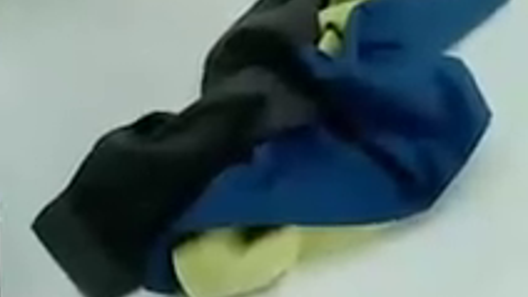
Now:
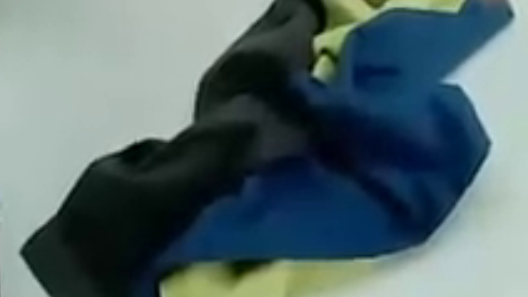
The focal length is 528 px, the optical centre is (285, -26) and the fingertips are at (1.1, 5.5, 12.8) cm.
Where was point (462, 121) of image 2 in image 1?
[463, 92]
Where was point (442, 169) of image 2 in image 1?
[445, 137]
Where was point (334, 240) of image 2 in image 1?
[342, 207]
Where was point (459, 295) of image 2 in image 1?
[461, 264]
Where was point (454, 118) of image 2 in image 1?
[456, 90]
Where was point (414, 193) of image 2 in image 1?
[418, 160]
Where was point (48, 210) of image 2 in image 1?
[58, 185]
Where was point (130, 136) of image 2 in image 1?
[138, 110]
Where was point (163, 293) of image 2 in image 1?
[176, 260]
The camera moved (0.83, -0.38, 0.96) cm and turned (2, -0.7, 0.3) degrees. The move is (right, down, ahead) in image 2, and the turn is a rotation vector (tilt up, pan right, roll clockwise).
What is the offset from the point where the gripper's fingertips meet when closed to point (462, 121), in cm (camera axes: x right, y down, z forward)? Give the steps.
Same point in image 1: (463, 92)
Lens distortion: large, but it has little effect on this depth
Corrected for the turn = (463, 92) rotated by (-2, 0.7, -0.3) degrees = (472, 111)
Disparity in x = 472 − 462 = 10 px
Pixels from centre = 472 − 285 = 187 px
Depth = (focal length × move right − pixels from centre × move ahead) ÷ disparity = (528 × 0.83 − 187 × 0.96) ÷ 10 = (438.24 − 179.52) ÷ 10 = 258.72 ÷ 10 = 25.9 cm
Right of the camera ≈ 9.2 cm
Down from the camera ≈ 7.7 cm
From the fingertips = (right, down, depth) − fingertips = (9.2, 7.7, 25.9) − (1.1, 5.5, 12.8) = (8.1, 2.2, 13.1) cm
Would the fingertips close on that exact spot? no
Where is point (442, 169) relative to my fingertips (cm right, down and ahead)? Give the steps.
Same point in image 1: (445, 137)
Lens distortion: too large to triangulate
Depth ≈ 25.6 cm
Right of the camera ≈ 8.2 cm
Down from the camera ≈ 10.3 cm
From the fingertips = (right, down, depth) − fingertips = (8.2, 10.3, 25.6) − (1.1, 5.5, 12.8) = (7.1, 4.8, 12.8) cm
Would the fingertips close on that exact spot? no
